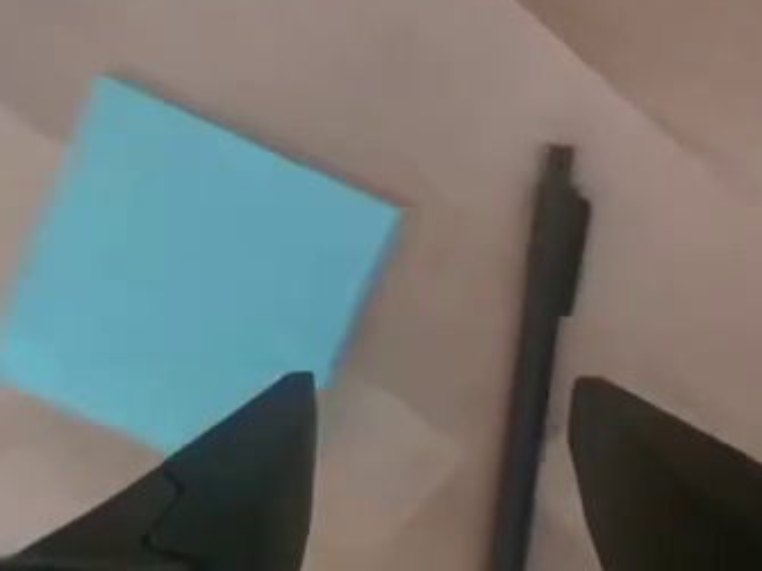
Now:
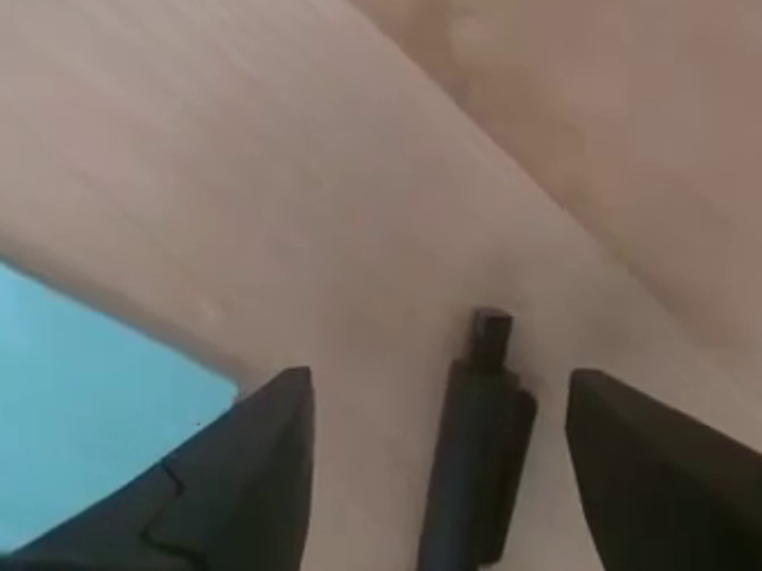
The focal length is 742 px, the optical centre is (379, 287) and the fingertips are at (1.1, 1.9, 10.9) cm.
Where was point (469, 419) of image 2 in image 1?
[550, 216]
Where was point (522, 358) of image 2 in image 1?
[580, 174]
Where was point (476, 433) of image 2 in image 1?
[554, 225]
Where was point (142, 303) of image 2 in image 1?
[332, 161]
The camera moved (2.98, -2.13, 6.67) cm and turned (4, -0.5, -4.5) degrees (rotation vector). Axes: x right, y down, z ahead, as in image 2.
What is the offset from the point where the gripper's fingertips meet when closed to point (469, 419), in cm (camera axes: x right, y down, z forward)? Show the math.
Match in image 1: (550, 216)
Lens distortion: small
Corrected for the turn = (550, 216) rotated by (-4, 0.5, 4.5) degrees = (559, 282)
Disparity in y = 282 - 419 = -137 px
Pixels from centre = 282 - 287 = -5 px
Depth = (focal length * move down - pixels from centre * move ahead) / disparity = (742 * (-2.13) - (-5) * 6.67) / (-137) = (-1580.46 - (-33.35)) / (-137) = -1547.11 / (-137) = 11.3 cm
Right of the camera = (x - centre x) * depth / focal length = (469 - 379) * 11.3 / 742 = 1.4 cm
Down from the camera = (y - centre y) * depth / focal length = (419 - 287) * 11.3 / 742 = 2.0 cm
From the fingertips = (right, down, depth) - fingertips = (1.4, 2.0, 11.3) - (1.1, 1.9, 10.9) = (0.3, 0.1, 0.4) cm
Is that point where the fingertips would close? yes
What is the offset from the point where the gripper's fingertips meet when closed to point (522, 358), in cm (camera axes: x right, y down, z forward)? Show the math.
Match in image 1: (580, 174)
Lens distortion: small
Corrected for the turn = (580, 174) rotated by (-4, 0.5, 4.5) degrees = (592, 243)
Disparity in y = 243 - 358 = -115 px
Pixels from centre = 243 - 287 = -44 px
Depth = (focal length * move down - pixels from centre * move ahead) / disparity = (742 * (-2.13) - (-44) * 6.67) / (-115) = (-1580.46 - (-293.48)) / (-115) = -1286.98 / (-115) = 11.2 cm
Right of the camera = (x - centre x) * depth / focal length = (522 - 379) * 11.2 / 742 = 2.2 cm
Down from the camera = (y - centre y) * depth / focal length = (358 - 287) * 11.2 / 742 = 1.1 cm
From the fingertips = (right, down, depth) - fingertips = (2.2, 1.1, 11.2) - (1.1, 1.9, 10.9) = (1.1, -0.8, 0.3) cm
Is that point where the fingertips would close? maybe
